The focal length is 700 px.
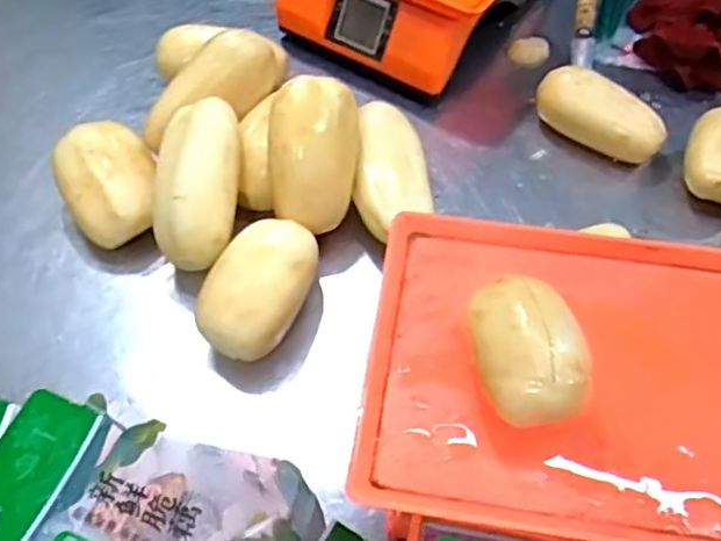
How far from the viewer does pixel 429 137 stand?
0.799m

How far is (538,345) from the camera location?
42.7cm

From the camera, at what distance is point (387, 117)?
2.343 feet

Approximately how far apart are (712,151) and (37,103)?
2.481 ft

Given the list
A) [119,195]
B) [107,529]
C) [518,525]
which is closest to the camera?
[518,525]

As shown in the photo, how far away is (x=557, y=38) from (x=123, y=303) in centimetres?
64.1

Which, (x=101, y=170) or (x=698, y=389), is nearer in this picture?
(x=698, y=389)

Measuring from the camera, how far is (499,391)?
1.432 feet

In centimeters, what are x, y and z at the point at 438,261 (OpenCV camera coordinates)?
(6.1, -0.7, 54.5)

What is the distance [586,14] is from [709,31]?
150mm

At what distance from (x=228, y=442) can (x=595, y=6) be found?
27.87 inches

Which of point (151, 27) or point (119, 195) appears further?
point (151, 27)

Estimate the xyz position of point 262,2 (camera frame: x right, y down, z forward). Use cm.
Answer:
(-12.9, -35.5, 93.1)

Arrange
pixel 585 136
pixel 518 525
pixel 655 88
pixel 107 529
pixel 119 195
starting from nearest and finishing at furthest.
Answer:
pixel 518 525 < pixel 107 529 < pixel 119 195 < pixel 585 136 < pixel 655 88

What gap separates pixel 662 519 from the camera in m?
0.426

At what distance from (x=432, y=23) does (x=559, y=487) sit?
53.5cm

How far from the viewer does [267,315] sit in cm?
58.9

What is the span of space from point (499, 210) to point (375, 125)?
158 millimetres

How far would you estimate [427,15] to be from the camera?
0.778m

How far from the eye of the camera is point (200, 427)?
595 mm

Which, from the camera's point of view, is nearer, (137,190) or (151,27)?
(137,190)

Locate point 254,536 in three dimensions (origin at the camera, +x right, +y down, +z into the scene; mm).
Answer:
(-62, 156, 411)

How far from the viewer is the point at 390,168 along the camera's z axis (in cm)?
68.9
